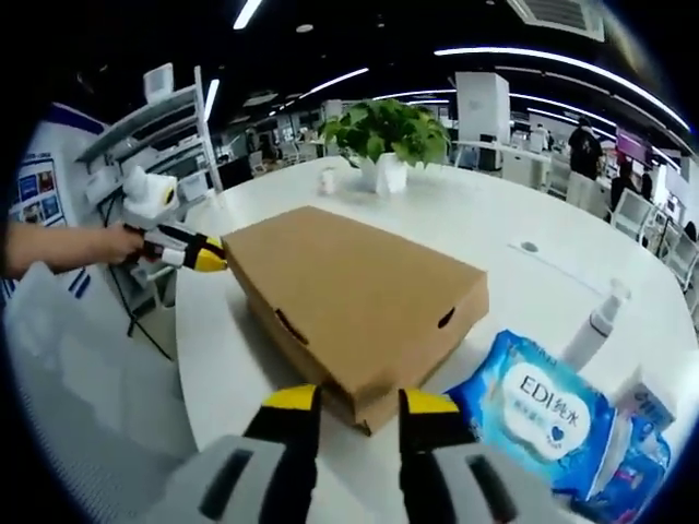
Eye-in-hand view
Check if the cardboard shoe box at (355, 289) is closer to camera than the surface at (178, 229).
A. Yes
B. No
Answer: A
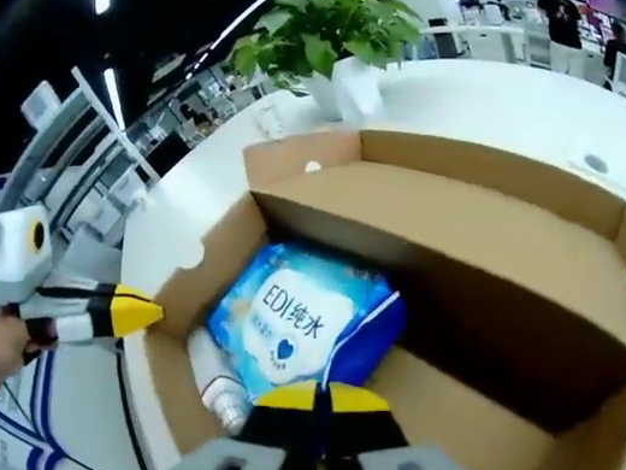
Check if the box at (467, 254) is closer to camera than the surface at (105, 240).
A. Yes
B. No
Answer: A
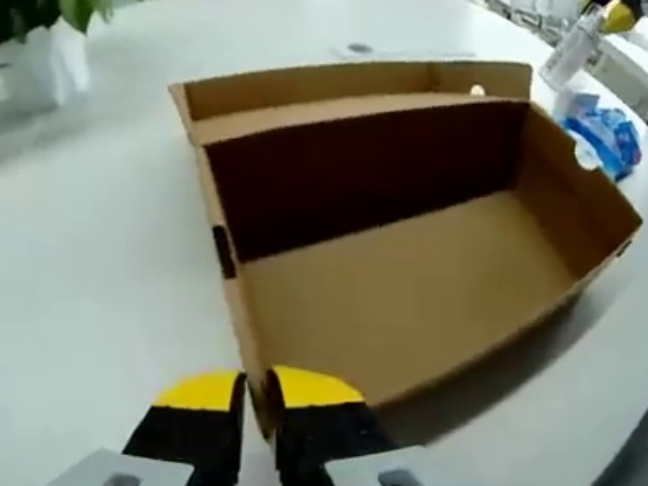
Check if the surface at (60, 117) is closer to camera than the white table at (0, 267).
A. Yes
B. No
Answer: B
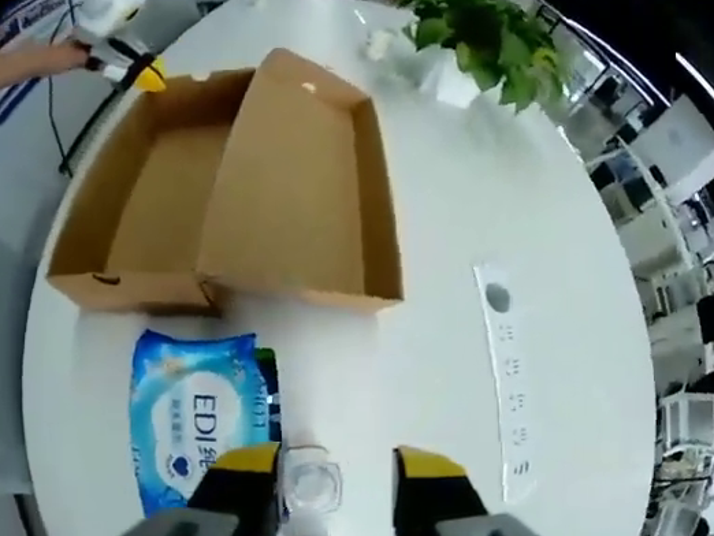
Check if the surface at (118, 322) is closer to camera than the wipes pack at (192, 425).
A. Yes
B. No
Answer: B
